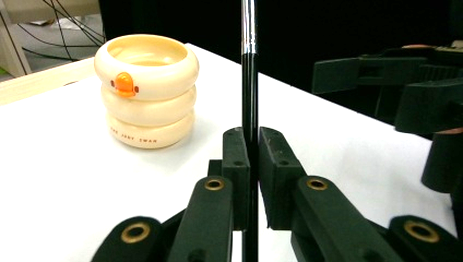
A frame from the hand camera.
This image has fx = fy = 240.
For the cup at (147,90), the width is 10 cm.
